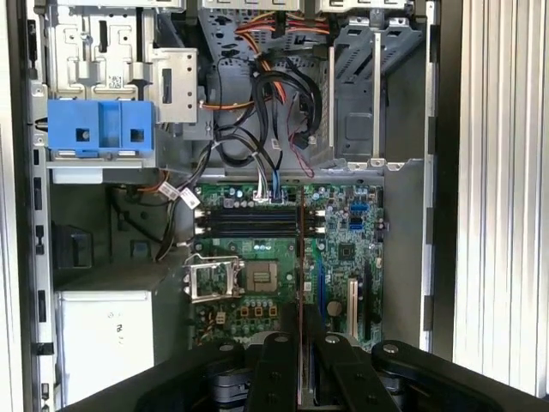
When you look at this photo, can you tell me which of the two, pixel 204,296 or pixel 151,374, is positioned farther away from the camera that took it? Answer: Pixel 204,296
Which has more distance from the camera: pixel 488,61 or pixel 440,191? Answer: Pixel 488,61
For this image, determine the depth of pixel 113,252. Answer: 43.1 centimetres
Give me the range from the camera to pixel 188,220. Answer: 43.0 centimetres
Work out how far pixel 191,220 is from the camera's viewpoint. Answer: 43.0 centimetres
